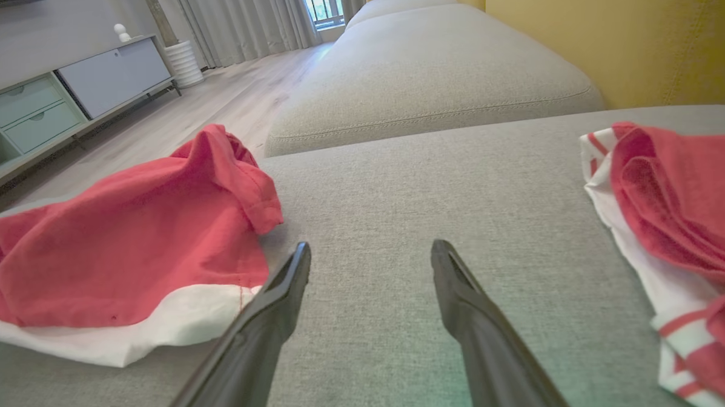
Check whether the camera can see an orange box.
No
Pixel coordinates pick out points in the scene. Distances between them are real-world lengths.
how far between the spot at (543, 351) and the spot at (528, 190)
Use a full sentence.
Measured point to point, the spot at (543, 351) and the spot at (528, 190) are 11.1 centimetres apart.
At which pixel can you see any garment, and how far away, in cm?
(130, 245), 17.3 centimetres
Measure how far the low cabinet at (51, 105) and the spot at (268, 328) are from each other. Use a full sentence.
The distance separating the low cabinet at (51, 105) and the spot at (268, 328) is roughly 246.7 centimetres.
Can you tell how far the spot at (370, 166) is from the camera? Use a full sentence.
The estimated depth of the spot at (370, 166) from the camera is 26.6 centimetres.
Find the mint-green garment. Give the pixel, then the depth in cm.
I can't spot any mint-green garment.
